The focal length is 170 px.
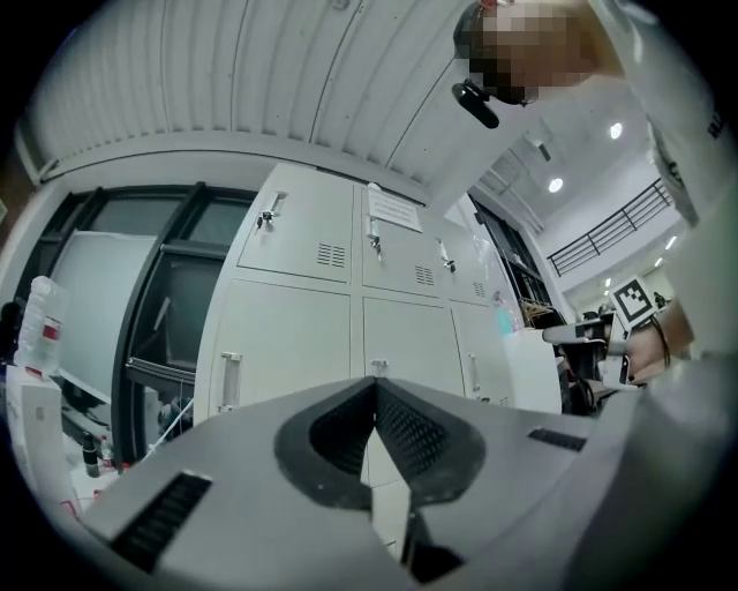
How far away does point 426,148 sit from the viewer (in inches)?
49.60

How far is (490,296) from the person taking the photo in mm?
662

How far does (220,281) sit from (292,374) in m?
0.239

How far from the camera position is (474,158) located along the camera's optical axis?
3.674 feet

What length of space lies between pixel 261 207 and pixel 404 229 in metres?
0.455

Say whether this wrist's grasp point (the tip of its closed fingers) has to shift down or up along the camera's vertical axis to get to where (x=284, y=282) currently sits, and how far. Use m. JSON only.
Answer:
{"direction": "up", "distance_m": 0.079}

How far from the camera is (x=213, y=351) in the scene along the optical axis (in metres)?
0.241

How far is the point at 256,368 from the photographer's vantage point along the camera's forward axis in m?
0.263

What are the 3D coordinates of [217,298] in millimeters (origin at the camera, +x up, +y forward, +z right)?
(-8, 276, -304)

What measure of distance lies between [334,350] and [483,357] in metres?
0.482

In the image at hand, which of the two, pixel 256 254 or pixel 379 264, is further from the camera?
pixel 379 264

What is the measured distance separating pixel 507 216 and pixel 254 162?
5.794m

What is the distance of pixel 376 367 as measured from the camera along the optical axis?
0.354 metres

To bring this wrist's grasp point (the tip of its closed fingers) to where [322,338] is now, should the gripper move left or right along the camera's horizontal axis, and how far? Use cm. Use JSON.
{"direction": "left", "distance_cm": 10.7}

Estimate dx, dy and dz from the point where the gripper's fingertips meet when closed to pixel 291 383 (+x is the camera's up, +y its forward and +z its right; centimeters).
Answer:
(-10.9, 16.8, -15.4)

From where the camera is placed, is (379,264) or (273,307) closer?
(273,307)

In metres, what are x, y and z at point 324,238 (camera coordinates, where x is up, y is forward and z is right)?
(0.147, 0.434, -0.124)

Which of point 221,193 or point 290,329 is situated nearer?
point 290,329

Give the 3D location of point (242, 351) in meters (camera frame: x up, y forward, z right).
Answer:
(-0.103, 0.264, -0.234)

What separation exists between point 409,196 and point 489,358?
5.183ft

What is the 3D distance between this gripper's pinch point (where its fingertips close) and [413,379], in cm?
31.4

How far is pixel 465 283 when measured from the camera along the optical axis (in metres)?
0.609

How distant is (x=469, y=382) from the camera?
17.16 inches

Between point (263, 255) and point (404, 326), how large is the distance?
0.371 meters

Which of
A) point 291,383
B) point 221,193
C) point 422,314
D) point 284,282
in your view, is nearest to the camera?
point 291,383

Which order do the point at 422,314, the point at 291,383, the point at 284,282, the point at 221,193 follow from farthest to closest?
the point at 221,193
the point at 422,314
the point at 284,282
the point at 291,383

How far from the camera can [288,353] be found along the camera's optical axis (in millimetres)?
297
